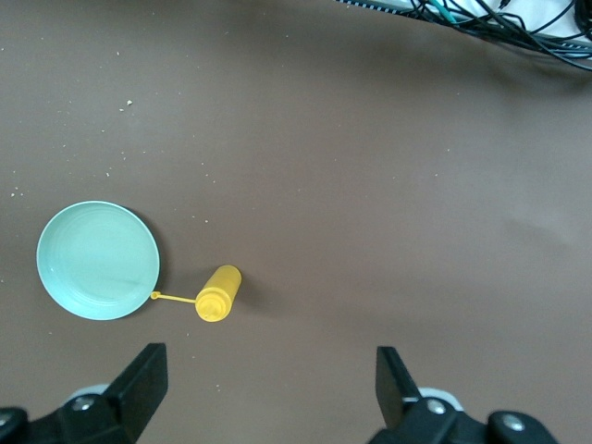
Measured across, the mint-green plate comes to 20 cm.
